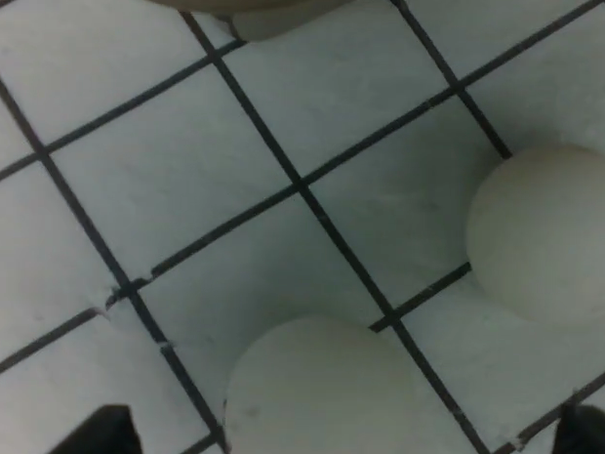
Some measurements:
So how far away from us is the surface at (255, 68) in this picture?
A. 35.7 cm B. 22.0 cm
=> B.
How far from the camera would you say the surface at (486, 70) is?
A. 38.1 cm B. 13.4 cm C. 64.2 cm D. 22.6 cm
=> D.
Please tell me the depth of the surface at (491, 410) as seen from the camera.
A. 20.0 cm B. 6.7 cm C. 11.6 cm
=> A.
I need to know which of the surface at (417, 33) and the surface at (557, 299) is farther from the camera.
A. the surface at (557, 299) B. the surface at (417, 33)
=> B.
